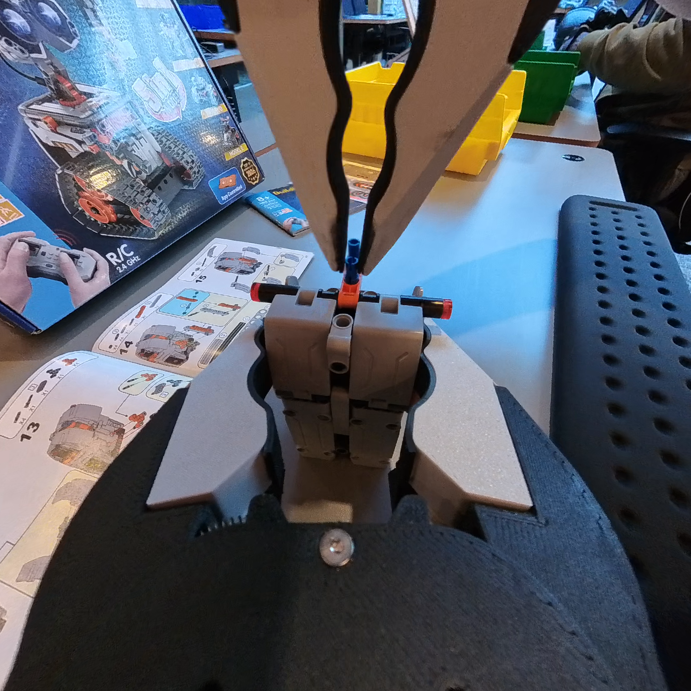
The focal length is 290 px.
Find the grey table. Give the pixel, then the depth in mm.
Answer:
(486, 231), 359 mm

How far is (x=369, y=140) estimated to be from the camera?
50.3cm

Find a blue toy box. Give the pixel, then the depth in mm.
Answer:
(93, 149), 245 mm

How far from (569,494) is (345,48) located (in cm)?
503.4

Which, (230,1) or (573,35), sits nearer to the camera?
(230,1)

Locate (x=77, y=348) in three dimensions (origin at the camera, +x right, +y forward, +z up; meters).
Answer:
(-0.222, 0.240, -0.003)

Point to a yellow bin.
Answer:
[482,125]

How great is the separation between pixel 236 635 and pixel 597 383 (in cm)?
23.9

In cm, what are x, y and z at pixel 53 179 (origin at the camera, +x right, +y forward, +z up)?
(-22.7, 22.5, 12.9)

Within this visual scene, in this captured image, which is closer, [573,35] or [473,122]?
[473,122]

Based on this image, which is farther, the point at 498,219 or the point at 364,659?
the point at 498,219

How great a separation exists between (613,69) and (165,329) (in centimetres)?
114.8

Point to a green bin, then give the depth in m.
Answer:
(546, 86), 0.633 m

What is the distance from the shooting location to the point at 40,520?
6.18 inches

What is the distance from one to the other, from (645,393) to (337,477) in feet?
0.67

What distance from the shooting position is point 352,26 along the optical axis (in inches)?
133.65

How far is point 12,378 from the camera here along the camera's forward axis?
22.1cm

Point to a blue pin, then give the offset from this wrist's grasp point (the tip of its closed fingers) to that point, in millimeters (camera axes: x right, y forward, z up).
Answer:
(351, 261), offset (3, -42, 18)

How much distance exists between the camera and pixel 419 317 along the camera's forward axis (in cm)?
10.3

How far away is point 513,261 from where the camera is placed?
0.32 metres

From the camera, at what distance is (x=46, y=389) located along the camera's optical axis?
0.635 feet

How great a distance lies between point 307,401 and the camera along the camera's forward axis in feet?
0.41

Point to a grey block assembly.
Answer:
(342, 374)
